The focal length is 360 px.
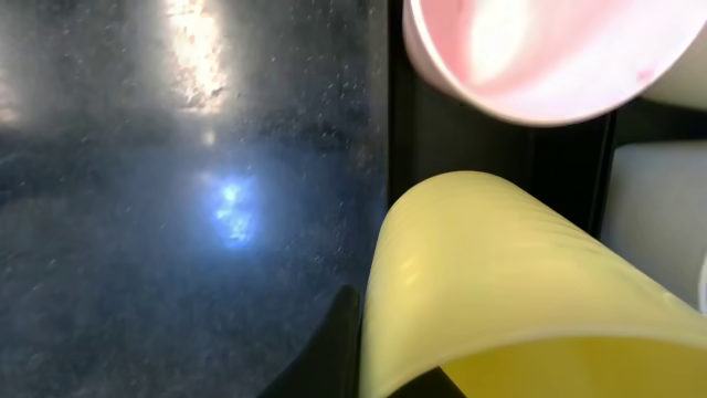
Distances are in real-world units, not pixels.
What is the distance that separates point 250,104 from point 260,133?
14 millimetres

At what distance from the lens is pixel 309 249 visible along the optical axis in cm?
18.8

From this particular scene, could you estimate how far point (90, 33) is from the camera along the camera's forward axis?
0.520ft

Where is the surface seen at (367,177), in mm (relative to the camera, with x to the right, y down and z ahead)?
(11, -11, 181)

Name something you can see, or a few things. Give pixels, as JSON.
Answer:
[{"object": "pink cup", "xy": [552, 55]}, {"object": "yellow cup", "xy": [519, 299]}]

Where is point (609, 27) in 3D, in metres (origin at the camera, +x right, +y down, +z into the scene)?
(0.076, -0.050, 0.102)

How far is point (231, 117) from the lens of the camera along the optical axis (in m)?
0.17

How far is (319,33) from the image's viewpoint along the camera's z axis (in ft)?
0.54

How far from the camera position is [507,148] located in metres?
0.18

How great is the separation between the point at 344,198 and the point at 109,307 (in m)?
0.14

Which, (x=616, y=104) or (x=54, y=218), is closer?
(x=616, y=104)

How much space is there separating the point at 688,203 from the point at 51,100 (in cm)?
26.0

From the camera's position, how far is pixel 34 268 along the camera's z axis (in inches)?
7.15

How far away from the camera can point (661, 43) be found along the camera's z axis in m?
0.09

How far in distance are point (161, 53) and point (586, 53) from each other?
0.549 ft

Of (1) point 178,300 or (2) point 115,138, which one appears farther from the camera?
(1) point 178,300

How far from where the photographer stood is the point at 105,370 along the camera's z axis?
198 mm

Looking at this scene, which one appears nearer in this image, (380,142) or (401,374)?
(401,374)
